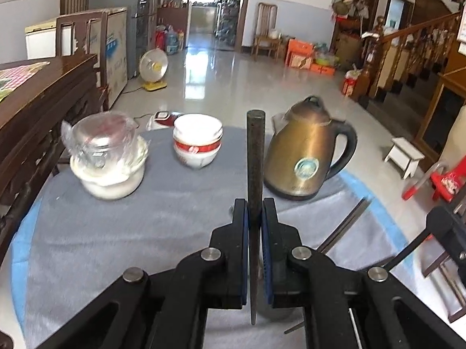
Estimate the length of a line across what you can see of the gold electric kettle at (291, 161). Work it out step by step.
Actual size ≈ 21.7 cm
Edge pixels: (268, 188), (330, 117)
Size in pixels = √((330 - 268)² + (188 - 117)²) = 94 px
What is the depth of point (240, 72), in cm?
347.7
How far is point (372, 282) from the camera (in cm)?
6.1
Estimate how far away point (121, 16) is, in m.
1.91
